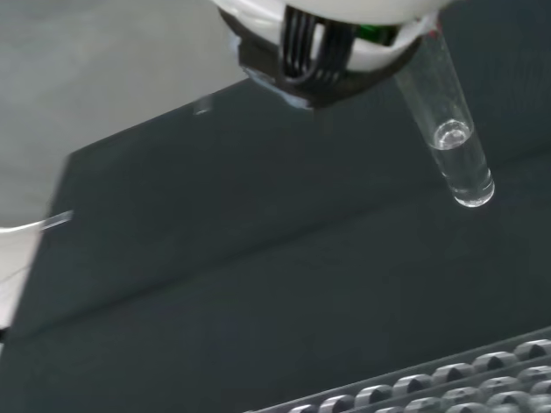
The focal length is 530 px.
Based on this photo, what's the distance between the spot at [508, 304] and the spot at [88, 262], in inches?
18.7

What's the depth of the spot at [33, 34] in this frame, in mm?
1252

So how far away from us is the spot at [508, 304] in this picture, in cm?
41.2

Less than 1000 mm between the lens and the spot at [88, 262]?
Yes.

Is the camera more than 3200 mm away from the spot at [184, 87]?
No.

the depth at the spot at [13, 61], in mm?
1312

